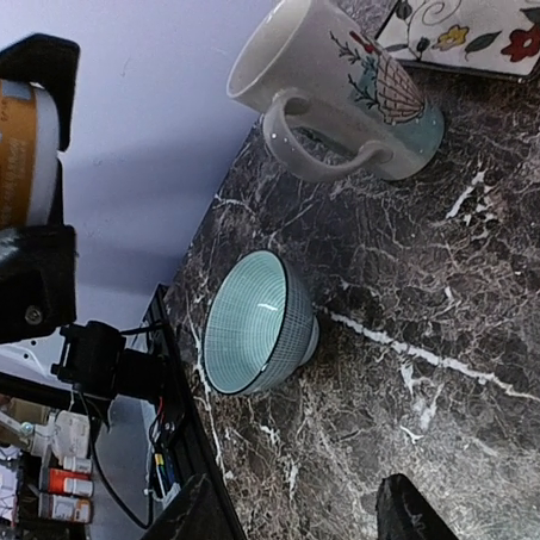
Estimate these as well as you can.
which is farther from the gripper fingertips, the cream mug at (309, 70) or the pale green bowl at (261, 334)?
the pale green bowl

Is the square floral plate at (500, 38) currently left of the gripper? Answer yes or no.
no

Toward the square floral plate at (500, 38), does the pale green bowl at (261, 334) need to move up or down in the image?
up

Would getting the square floral plate at (500, 38) to the pale green bowl at (261, 334) involve moving it closer to the camera or farther from the camera?
farther

